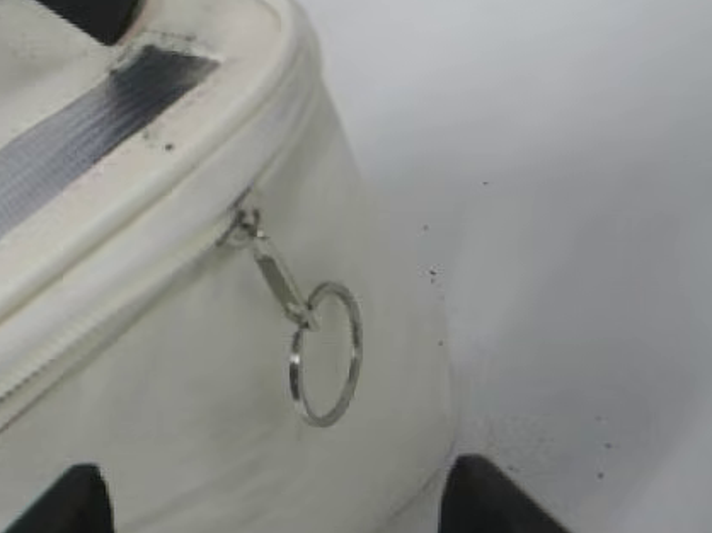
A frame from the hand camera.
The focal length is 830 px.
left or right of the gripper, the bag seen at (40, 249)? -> Left, as far as I can tell.
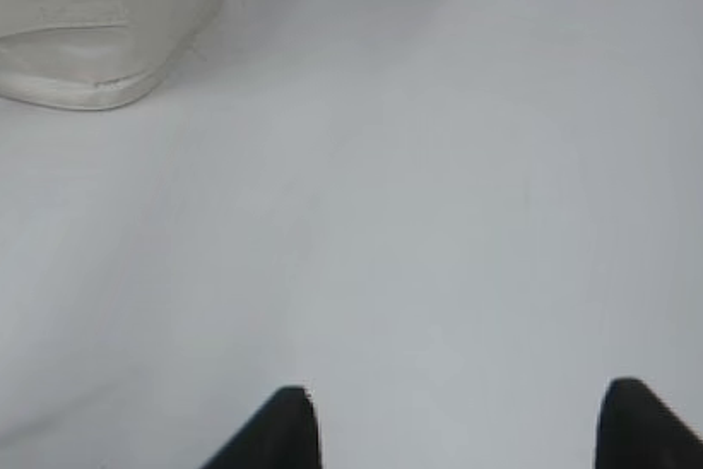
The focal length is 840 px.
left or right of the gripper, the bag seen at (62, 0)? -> Left, as far as I can tell.
